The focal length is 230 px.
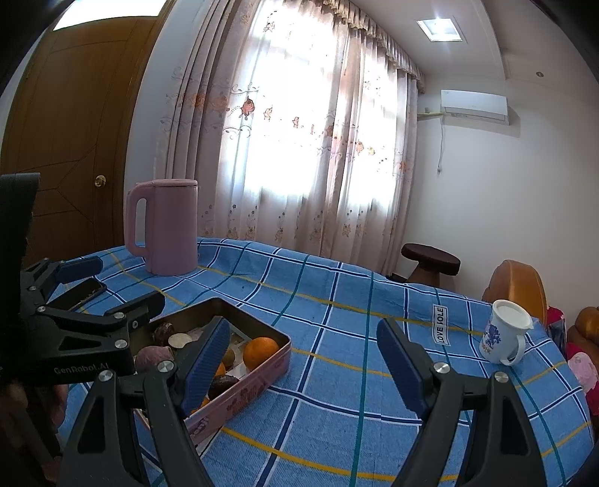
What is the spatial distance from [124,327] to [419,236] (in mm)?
2672

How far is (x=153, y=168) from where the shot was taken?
2.628 feet

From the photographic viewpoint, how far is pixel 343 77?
1.272 meters

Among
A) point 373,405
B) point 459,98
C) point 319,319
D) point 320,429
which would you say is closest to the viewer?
point 320,429

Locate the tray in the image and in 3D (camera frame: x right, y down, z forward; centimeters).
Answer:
[255, 386], at (-5.0, 13.7, 21.4)

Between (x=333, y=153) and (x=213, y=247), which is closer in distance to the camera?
(x=213, y=247)

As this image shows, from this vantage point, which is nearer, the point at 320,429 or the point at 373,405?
the point at 320,429

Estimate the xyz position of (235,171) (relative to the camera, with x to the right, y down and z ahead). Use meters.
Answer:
(-0.344, -0.446, 1.098)

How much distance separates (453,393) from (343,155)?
5.507 feet

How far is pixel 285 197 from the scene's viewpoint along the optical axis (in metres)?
1.367

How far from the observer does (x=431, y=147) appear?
2.080 m

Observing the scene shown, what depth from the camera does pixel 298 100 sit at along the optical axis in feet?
3.839

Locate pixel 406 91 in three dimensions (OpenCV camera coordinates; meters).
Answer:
(1.094, -1.738, 1.749)

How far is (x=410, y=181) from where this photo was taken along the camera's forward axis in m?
2.168

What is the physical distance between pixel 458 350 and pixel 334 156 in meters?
1.409

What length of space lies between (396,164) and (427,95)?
1.143 metres

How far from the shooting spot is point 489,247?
1.745 meters

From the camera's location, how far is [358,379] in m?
0.267
